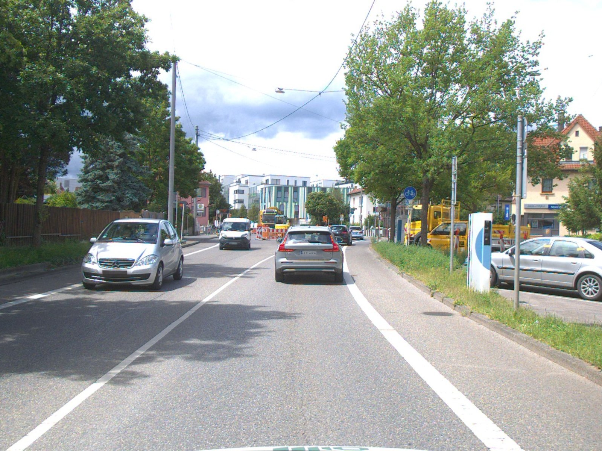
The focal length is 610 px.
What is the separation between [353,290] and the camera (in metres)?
14.5

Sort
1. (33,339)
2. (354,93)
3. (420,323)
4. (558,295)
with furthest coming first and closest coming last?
(354,93) > (558,295) > (420,323) > (33,339)

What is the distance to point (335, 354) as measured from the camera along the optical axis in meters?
7.26

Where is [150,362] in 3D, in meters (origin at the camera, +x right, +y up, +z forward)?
(-1.66, -1.45, 6.70)

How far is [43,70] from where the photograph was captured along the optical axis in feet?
53.7

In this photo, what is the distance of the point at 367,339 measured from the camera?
27.4 ft

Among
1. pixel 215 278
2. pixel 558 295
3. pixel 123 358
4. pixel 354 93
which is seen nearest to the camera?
pixel 123 358

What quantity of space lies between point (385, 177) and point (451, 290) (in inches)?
1167

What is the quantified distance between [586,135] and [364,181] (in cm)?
3010

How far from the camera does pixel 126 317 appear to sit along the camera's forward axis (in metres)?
9.87

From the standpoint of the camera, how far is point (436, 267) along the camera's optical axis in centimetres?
1913

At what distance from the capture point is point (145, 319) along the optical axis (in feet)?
31.9

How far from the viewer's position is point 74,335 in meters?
8.32

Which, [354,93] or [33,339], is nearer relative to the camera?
[33,339]

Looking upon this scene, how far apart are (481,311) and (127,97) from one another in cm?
1330

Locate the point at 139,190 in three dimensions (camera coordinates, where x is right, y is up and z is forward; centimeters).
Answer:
(-1186, 244, 4424)

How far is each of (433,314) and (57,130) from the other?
11894 mm

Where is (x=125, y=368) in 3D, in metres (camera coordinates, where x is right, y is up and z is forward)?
(-1.86, -1.44, 6.41)

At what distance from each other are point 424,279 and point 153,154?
40.2m

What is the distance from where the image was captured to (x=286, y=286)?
15.4 m

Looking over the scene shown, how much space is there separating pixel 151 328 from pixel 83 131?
12812 millimetres

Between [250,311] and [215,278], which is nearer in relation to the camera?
[250,311]

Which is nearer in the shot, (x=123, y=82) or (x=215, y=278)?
(x=215, y=278)
